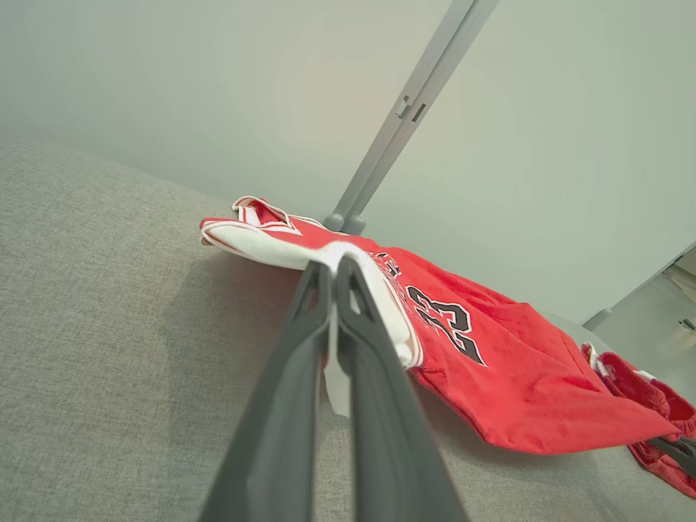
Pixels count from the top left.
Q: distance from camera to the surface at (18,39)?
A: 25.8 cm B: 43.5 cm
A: B
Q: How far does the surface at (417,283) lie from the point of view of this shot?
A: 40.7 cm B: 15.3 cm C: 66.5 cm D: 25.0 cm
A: A
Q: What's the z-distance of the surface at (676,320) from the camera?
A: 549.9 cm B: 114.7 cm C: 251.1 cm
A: C
